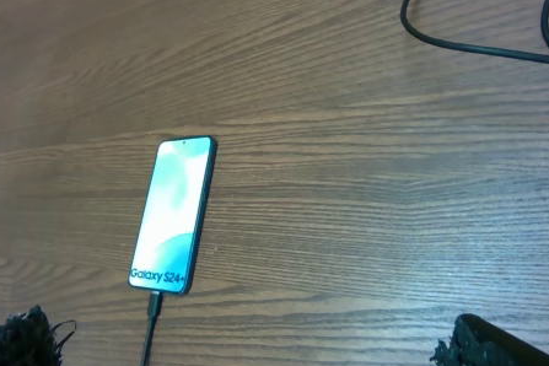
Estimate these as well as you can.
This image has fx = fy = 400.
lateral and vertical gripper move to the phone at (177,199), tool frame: left 8.4cm, down 10.7cm
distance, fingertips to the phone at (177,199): 31.8cm
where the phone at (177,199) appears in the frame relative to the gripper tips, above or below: above
